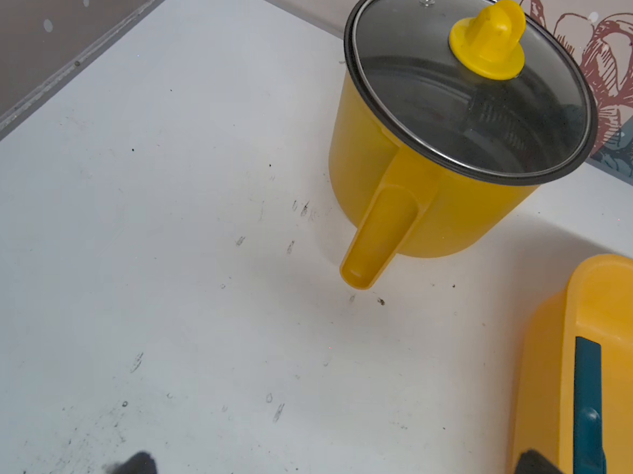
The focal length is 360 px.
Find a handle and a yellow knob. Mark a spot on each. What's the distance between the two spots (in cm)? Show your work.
Handle: pixel (406, 191), depth ~ 19.4 cm
Yellow knob: pixel (484, 36), depth ~ 20.7 cm
Difference across the image ~ 9.8 cm
Depth difference = 20.7 - 19.4 = 1.3 cm
Total distance = sqrt(difference across the image**2 + depth difference**2) = sqrt(9.8**2 + 1.3**2) = 9.9 cm
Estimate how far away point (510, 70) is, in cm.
21.7
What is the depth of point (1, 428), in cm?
21.1
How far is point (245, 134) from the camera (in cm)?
33.1
